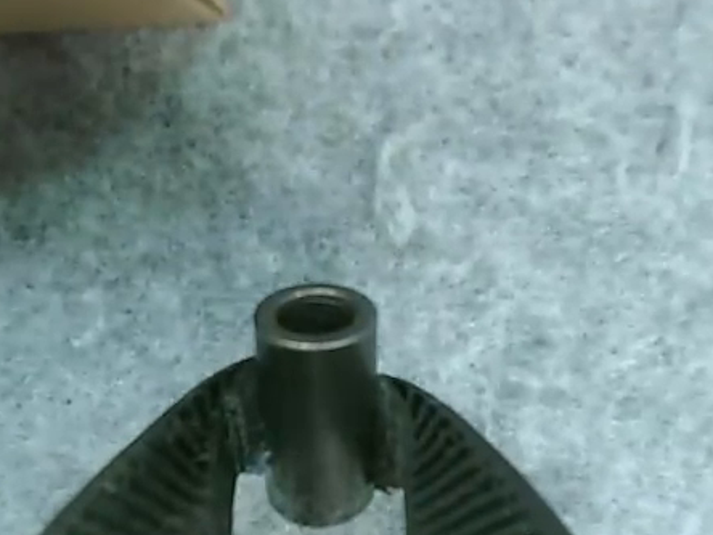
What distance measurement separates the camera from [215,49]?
14.1 cm

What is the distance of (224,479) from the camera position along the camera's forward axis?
0.332ft

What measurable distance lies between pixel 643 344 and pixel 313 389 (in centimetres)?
6.9

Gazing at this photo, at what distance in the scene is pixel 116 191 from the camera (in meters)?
0.147

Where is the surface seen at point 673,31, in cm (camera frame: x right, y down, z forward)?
(5.8, -4.3, 13.1)

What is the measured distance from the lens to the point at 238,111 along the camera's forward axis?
5.59 inches

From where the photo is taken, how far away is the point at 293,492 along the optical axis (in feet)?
0.384

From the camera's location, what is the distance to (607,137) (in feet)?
0.443

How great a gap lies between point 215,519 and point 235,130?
3.05 inches

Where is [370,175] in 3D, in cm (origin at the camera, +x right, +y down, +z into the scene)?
(0.3, -1.8, 14.1)

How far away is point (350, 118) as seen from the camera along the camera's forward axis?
140 mm

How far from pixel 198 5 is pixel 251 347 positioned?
2.62 inches

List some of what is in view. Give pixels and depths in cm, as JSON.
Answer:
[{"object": "black cylindrical sleeve", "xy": [317, 394], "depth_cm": 10.9}]

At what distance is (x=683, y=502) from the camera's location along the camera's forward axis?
144 mm

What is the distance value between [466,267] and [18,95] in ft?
0.316
